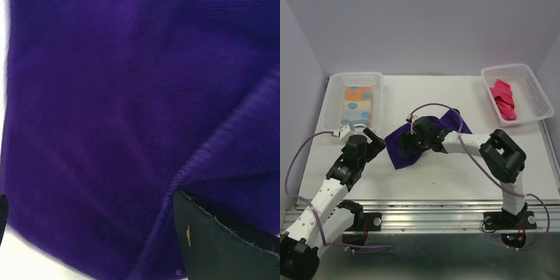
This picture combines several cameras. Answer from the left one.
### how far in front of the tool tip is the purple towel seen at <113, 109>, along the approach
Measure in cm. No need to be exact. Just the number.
3

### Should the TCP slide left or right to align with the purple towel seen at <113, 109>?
right

